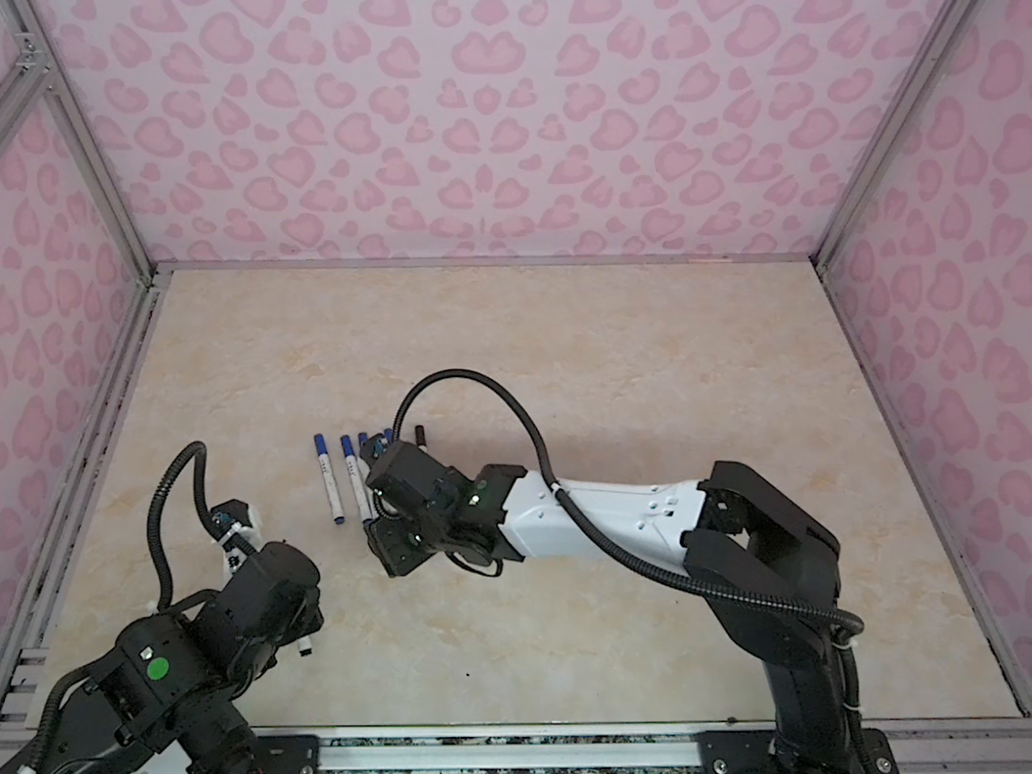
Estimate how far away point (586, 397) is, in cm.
106.2
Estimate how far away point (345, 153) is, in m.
1.10
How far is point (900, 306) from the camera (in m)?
1.08
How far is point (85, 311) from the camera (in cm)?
109.7
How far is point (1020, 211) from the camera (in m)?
0.86
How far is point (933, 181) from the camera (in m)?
1.00
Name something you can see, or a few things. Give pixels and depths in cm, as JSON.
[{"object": "aluminium frame strut diagonal", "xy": [29, 79], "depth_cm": 90.1}]
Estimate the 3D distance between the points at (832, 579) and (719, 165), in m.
0.77
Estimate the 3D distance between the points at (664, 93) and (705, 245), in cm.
33.1
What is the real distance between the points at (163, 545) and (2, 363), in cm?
48.9
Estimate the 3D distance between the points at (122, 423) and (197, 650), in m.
0.59
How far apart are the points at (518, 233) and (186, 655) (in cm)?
86.0
